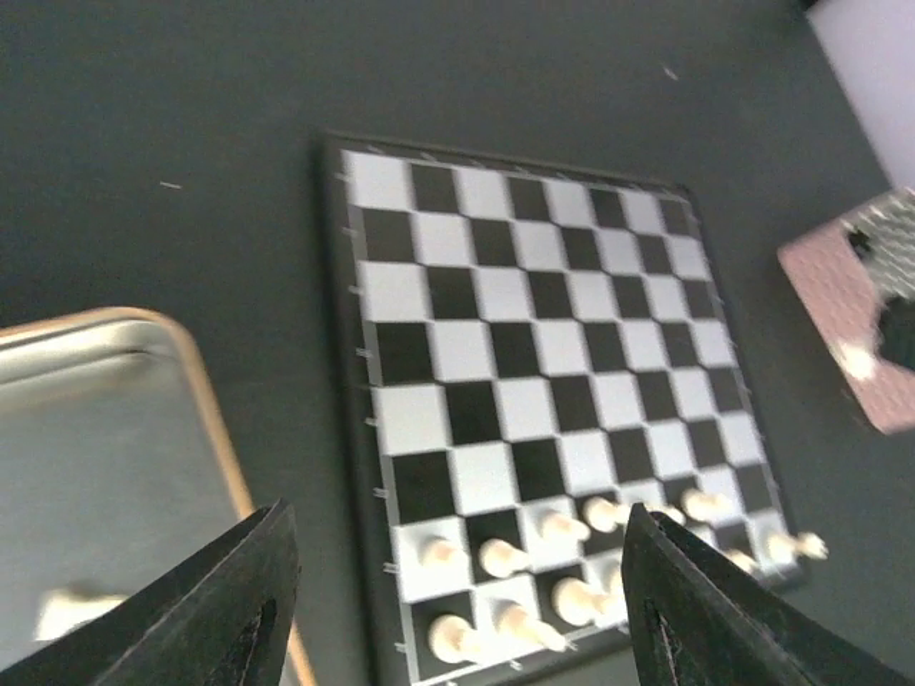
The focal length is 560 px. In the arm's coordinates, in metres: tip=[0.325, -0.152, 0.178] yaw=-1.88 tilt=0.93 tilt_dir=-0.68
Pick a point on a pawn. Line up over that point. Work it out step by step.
Pawn: pixel (519, 625)
Going straight down, the gripper lands at: (291, 562)
Offset right in the picture ≈ 0.096 m
Offset up in the picture ≈ -0.024 m
Picture right, in the arm's axes = (cos(yaw), sin(yaw)) = (cos(-1.88), sin(-1.88)) = (-0.304, -0.953)
Picture up, in the arm's axes = (-sin(yaw), cos(yaw)) = (0.953, -0.304)
Move = offset right × picture right + offset up × picture up = 0.096 × (-0.304, -0.953) + (-0.024) × (0.953, -0.304) = (-0.052, -0.084) m
New position = tip + move = (0.325, -0.152) + (-0.052, -0.084) = (0.273, -0.236) m
Length of the move = √((-0.052)² + (-0.084)²) = 0.099 m
Lined up before moving (within 0.02 m)? 0.099 ≥ 0.02, so no
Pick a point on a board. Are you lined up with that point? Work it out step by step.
Board: pixel (541, 363)
Going straight down, the gripper lands at: (291, 562)
Offset right in the picture ≈ 0.117 m
Offset up in the picture ≈ 0.104 m
Picture right, in the arm's axes = (cos(yaw), sin(yaw)) = (cos(-1.88), sin(-1.88)) = (-0.304, -0.953)
Picture up, in the arm's axes = (-sin(yaw), cos(yaw)) = (0.953, -0.304)
Move = offset right × picture right + offset up × picture up = 0.117 × (-0.304, -0.953) + 0.104 × (0.953, -0.304) = (0.064, -0.143) m
New position = tip + move = (0.325, -0.152) + (0.064, -0.143) = (0.389, -0.295) m
Length of the move = √(0.064² + (-0.143)²) = 0.157 m
Lined up (within 0.02 m)? 0.157 ≥ 0.02, so no
